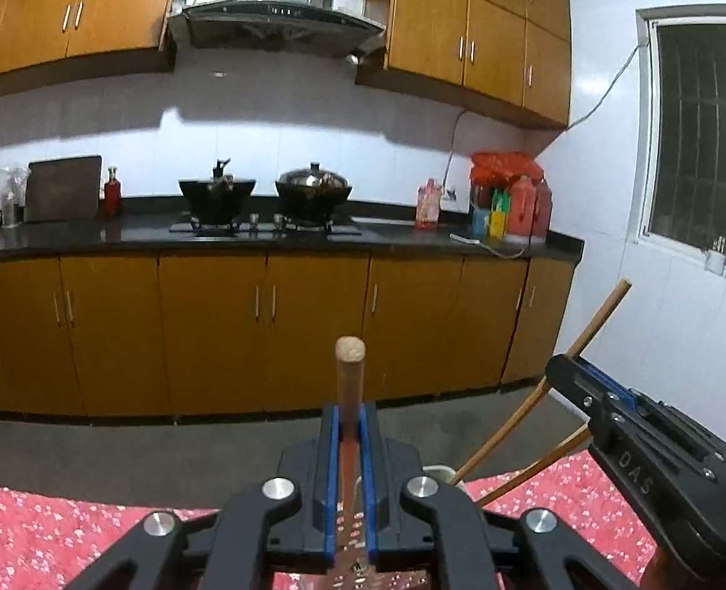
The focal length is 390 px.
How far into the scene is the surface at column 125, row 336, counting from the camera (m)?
1.182 meters
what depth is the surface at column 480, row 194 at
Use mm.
2019 millimeters
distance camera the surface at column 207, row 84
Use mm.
1491 millimeters
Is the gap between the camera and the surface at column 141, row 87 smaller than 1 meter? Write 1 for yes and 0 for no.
0
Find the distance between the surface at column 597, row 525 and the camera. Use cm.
38.7 centimeters
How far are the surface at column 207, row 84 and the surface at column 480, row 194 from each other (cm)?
151.9 centimeters
